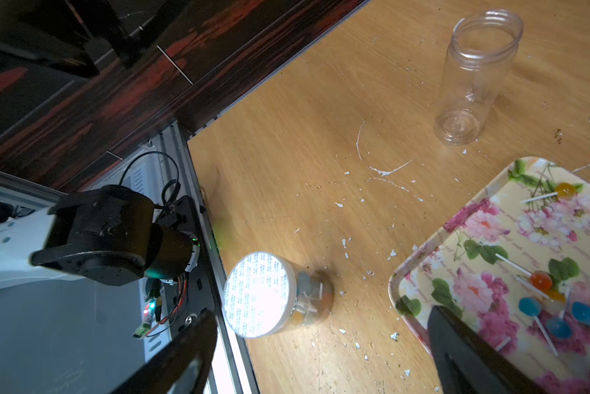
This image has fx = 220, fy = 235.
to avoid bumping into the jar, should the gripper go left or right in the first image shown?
left
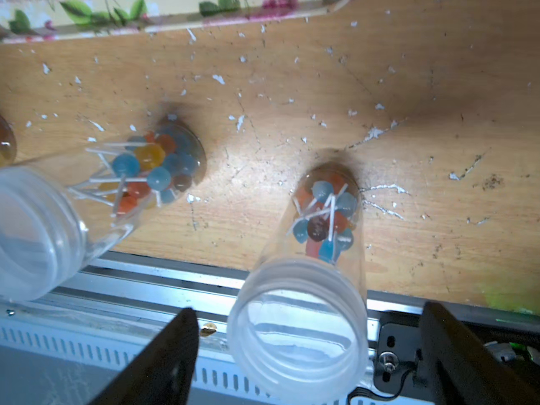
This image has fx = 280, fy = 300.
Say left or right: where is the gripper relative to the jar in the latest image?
right
